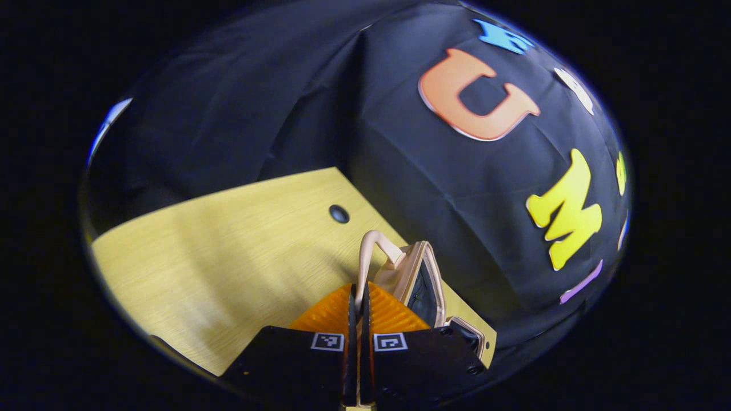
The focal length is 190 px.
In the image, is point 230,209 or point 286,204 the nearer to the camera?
point 230,209

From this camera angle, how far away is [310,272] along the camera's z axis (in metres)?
0.240

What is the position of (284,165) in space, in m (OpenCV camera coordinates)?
(-0.278, -0.156, 0.564)

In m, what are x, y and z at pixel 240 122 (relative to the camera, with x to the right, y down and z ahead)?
(-0.326, -0.250, 0.342)

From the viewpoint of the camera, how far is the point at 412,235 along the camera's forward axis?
0.480 meters

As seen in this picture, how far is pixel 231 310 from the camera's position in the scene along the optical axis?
127 mm

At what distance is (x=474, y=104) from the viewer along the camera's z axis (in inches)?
12.18

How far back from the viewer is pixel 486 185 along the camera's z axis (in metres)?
0.358

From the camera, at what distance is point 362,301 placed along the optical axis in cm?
10.8

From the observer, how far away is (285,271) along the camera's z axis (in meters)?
0.215

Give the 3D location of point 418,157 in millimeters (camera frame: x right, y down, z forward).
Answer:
(126, -130, 404)

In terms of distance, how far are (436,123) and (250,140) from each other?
49.3 centimetres

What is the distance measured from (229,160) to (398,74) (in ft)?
1.764

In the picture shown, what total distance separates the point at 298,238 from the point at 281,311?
13.3 centimetres

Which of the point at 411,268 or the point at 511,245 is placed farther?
the point at 511,245

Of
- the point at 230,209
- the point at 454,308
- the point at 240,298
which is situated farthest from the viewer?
the point at 454,308

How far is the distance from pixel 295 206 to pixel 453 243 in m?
0.399

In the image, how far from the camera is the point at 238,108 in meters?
0.307

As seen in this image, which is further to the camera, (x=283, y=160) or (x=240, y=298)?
(x=283, y=160)

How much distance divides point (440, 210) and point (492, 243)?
183 millimetres

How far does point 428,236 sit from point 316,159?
0.410 meters

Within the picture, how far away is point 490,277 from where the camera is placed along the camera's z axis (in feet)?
1.347

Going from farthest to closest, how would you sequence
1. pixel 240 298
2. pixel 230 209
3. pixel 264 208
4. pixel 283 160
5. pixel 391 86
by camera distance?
pixel 283 160 → pixel 391 86 → pixel 264 208 → pixel 230 209 → pixel 240 298
